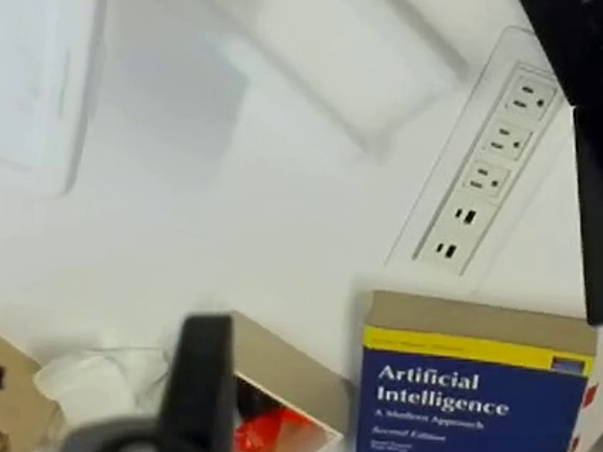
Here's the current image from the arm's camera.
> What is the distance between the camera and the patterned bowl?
no patterned bowl in view
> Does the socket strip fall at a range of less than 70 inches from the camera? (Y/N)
Y
